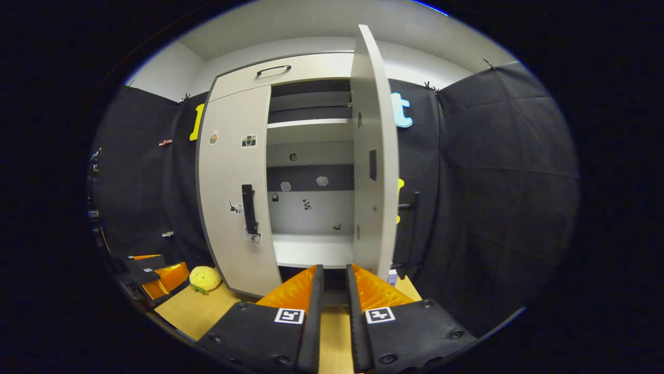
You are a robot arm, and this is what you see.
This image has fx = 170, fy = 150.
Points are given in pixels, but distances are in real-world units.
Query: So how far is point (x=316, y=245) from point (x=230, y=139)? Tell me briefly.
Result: Close to 499 millimetres.
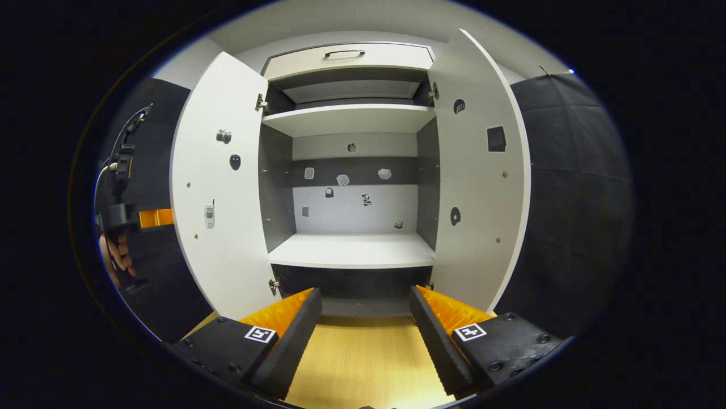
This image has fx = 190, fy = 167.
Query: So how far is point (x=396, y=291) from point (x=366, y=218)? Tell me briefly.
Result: Close to 337 millimetres.
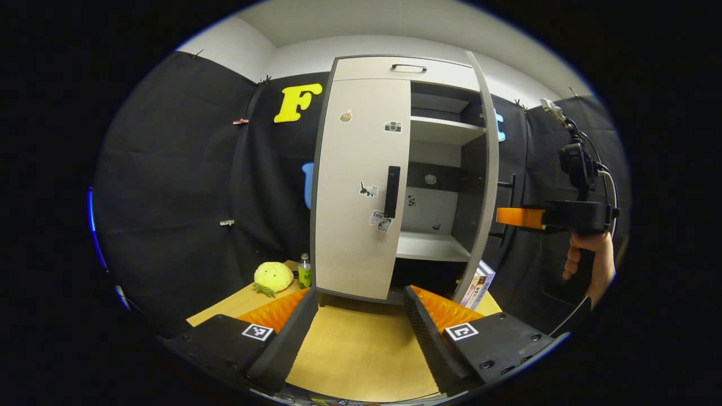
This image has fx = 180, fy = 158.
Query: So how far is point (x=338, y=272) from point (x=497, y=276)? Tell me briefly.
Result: Close to 907 millimetres.
